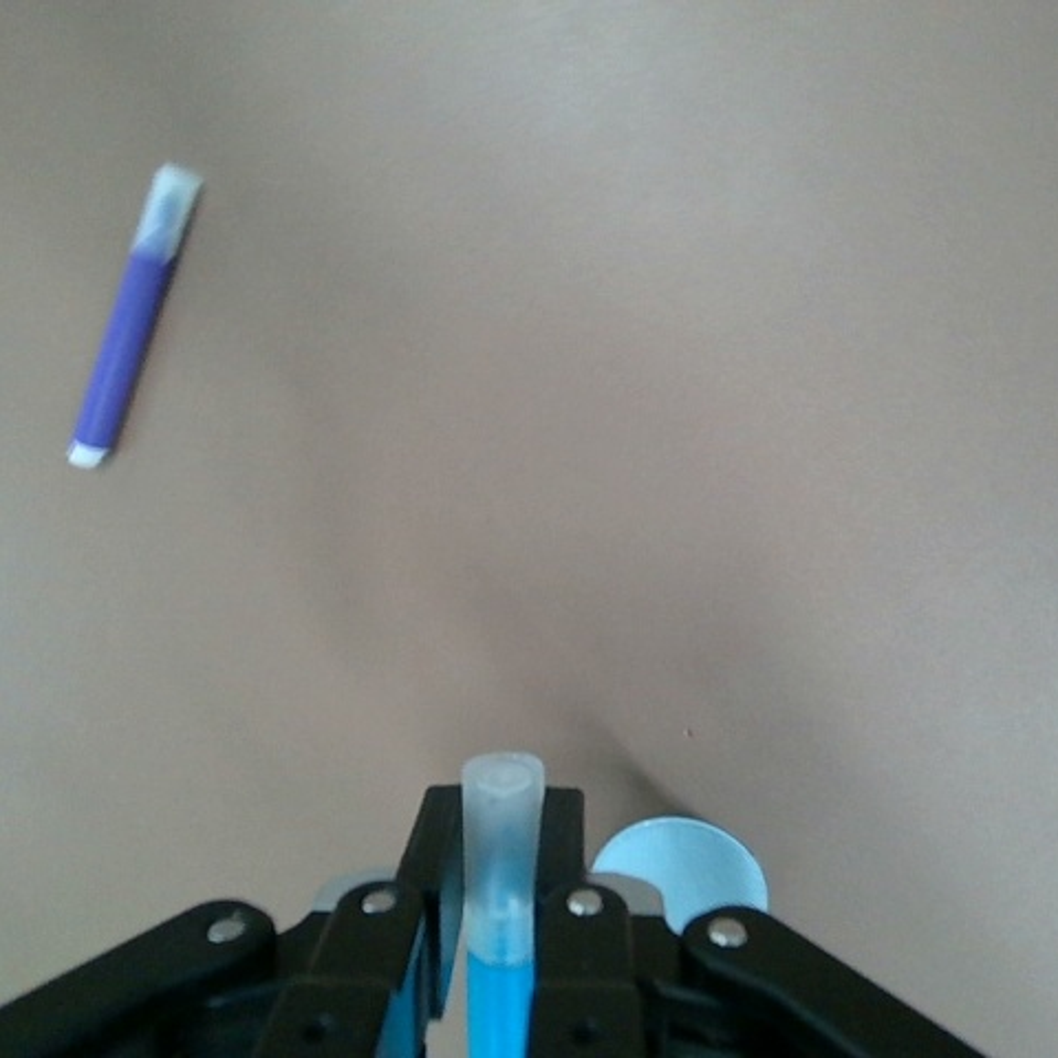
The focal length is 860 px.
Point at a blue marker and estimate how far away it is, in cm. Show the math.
Location: (175, 188)
Endpoints: (83, 466), (181, 169)
Size in the image = √((181 − 83)² + (466 − 169)²) = 313 px
Real size ≈ 13.6 cm
Distance from the camera = focal length × real size / size in the image = 860 × 13.6 / 313 = 37.4 cm
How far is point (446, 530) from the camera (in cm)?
37.2
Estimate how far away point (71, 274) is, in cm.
36.9
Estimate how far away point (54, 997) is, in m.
0.098
